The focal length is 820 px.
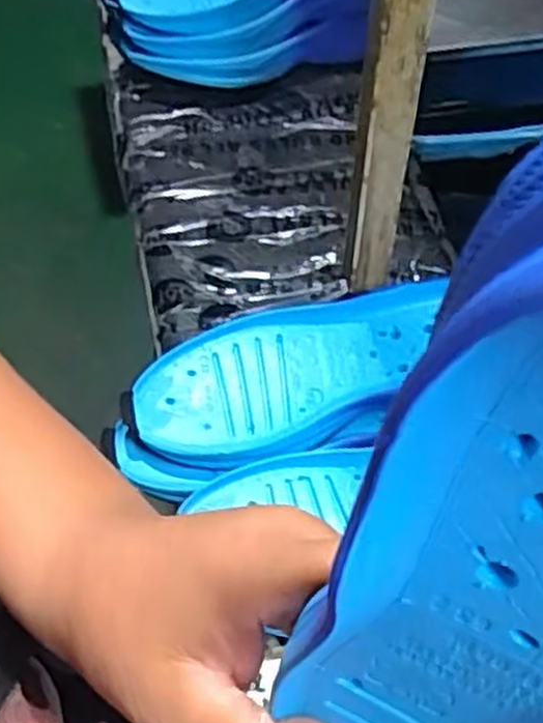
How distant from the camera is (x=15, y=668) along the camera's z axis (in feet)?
0.97

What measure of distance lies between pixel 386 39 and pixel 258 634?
314mm

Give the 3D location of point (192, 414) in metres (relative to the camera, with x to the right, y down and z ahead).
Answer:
(-0.049, 0.036, 0.517)

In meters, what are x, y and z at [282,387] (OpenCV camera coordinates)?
(0.008, 0.019, 0.525)

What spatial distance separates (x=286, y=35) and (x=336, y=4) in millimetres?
49

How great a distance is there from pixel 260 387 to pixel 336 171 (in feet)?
0.81

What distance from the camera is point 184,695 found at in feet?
0.70

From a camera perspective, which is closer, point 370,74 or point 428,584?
point 428,584

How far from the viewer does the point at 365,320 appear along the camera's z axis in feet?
1.71

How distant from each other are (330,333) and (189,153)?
252 millimetres

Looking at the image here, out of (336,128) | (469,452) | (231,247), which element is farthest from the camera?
(336,128)

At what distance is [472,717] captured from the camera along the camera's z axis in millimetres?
176

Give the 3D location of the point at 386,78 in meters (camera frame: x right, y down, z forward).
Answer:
(0.059, -0.139, 0.438)

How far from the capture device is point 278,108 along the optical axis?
2.423 ft

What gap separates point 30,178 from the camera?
1.83 metres

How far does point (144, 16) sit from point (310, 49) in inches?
5.54

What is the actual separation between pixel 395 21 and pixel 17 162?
1581mm

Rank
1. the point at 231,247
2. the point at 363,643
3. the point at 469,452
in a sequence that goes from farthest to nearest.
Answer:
1. the point at 231,247
2. the point at 363,643
3. the point at 469,452

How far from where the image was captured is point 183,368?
53.0cm

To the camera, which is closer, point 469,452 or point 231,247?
point 469,452

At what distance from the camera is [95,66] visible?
1.88 meters

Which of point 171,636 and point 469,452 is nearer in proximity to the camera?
point 469,452

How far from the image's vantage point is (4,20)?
6.944ft
